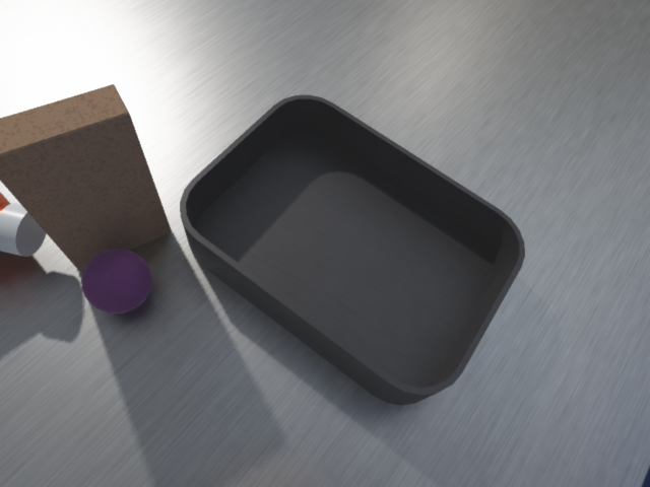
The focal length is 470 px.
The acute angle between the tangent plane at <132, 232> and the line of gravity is 0 degrees.
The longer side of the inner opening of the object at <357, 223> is 20 centimeters.
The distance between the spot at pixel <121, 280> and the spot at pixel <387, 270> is 17 centimeters.
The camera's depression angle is 63 degrees.
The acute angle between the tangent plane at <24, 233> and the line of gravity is 0 degrees.
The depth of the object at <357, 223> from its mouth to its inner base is 4 centimeters.
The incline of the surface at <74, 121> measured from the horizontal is 0 degrees.
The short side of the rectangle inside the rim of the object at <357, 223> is 14 centimeters.
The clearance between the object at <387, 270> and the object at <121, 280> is 3 centimeters.
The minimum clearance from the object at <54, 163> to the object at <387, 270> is 1 centimeter.
